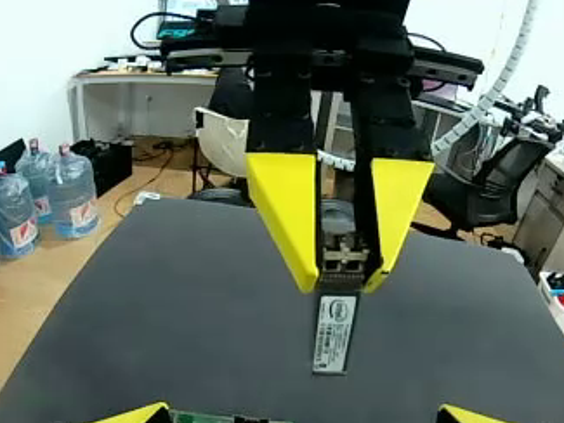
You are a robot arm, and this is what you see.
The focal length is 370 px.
the point at (190, 267) z-depth:
0.45 meters
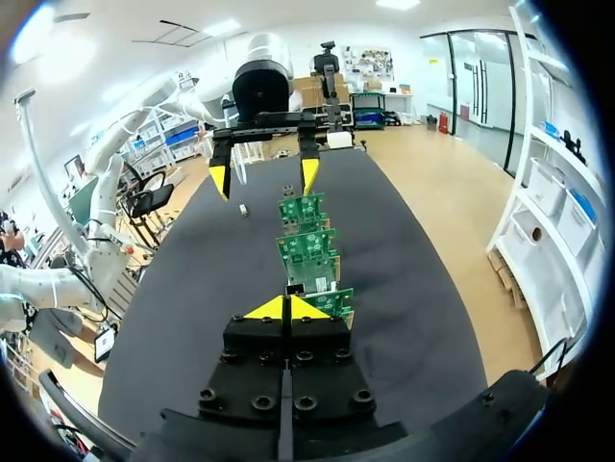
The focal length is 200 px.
the point at (437, 229) z-depth:
1.27 meters
